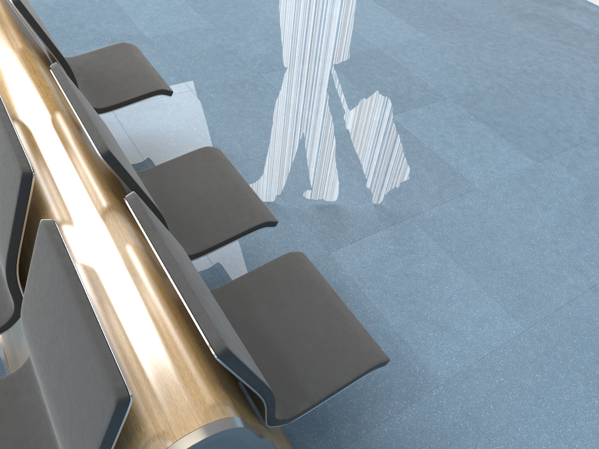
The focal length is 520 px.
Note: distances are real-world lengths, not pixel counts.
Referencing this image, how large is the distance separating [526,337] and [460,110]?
167 cm

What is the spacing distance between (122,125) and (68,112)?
1.22 m

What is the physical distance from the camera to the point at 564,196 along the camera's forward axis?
2804 millimetres

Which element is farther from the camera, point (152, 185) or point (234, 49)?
point (234, 49)

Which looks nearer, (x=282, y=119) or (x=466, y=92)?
(x=282, y=119)

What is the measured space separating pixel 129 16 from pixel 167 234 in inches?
119

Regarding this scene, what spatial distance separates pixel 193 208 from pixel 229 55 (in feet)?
6.34

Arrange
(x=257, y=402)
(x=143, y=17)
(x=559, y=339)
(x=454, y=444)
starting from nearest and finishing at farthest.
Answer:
1. (x=257, y=402)
2. (x=454, y=444)
3. (x=559, y=339)
4. (x=143, y=17)

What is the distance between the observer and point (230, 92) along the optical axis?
126 inches

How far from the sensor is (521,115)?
335cm

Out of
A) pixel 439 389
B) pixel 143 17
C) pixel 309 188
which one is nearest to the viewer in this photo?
pixel 439 389

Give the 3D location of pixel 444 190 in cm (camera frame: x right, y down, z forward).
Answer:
(77, -18, 274)

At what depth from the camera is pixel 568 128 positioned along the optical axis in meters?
3.29

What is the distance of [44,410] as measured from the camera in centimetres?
131

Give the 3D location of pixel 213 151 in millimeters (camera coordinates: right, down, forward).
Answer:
(-354, -301, 2130)

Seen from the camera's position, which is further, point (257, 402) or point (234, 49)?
point (234, 49)

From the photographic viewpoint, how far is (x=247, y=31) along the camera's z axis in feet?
12.4

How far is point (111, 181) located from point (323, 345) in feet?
2.66

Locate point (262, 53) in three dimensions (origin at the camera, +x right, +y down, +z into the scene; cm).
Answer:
(-26, -118, 357)

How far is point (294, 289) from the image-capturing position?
5.51 feet

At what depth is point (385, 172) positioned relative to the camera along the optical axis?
8.10 feet

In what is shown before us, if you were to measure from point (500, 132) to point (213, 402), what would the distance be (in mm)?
2742

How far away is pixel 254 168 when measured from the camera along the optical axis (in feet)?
8.89
